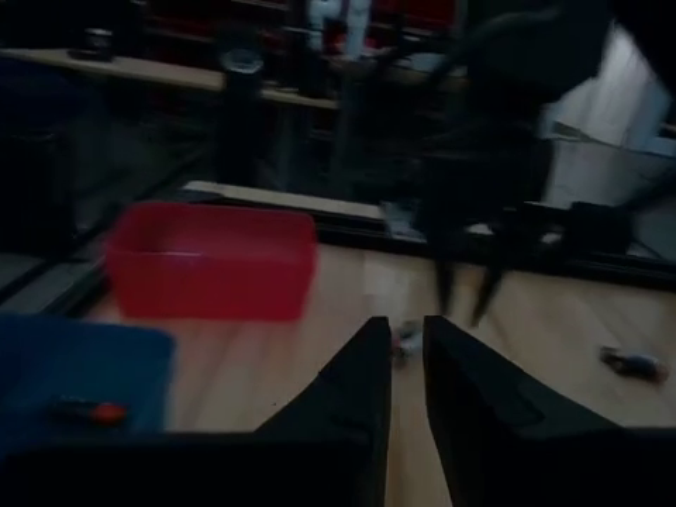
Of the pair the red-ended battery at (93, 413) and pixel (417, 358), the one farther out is pixel (417, 358).
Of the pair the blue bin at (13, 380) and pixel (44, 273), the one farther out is pixel (44, 273).
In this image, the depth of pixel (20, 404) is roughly 30.5 centimetres.
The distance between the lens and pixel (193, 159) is 361.3 centimetres.
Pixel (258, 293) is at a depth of 42.2 centimetres.
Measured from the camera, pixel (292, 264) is 41.5 centimetres away.
